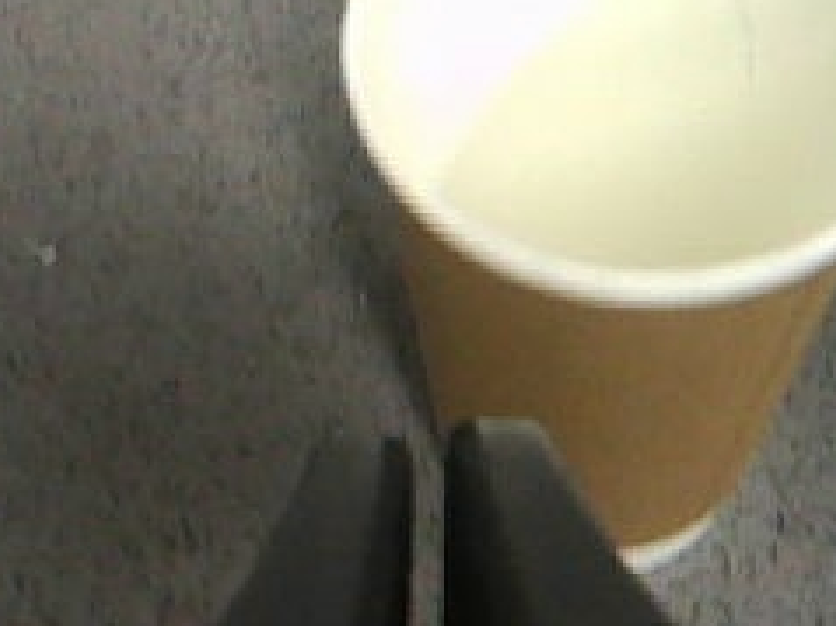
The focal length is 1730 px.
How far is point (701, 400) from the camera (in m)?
0.280
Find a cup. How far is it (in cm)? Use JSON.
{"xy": [638, 61], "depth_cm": 31.6}
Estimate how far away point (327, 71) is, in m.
0.422
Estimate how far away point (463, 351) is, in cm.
29.0
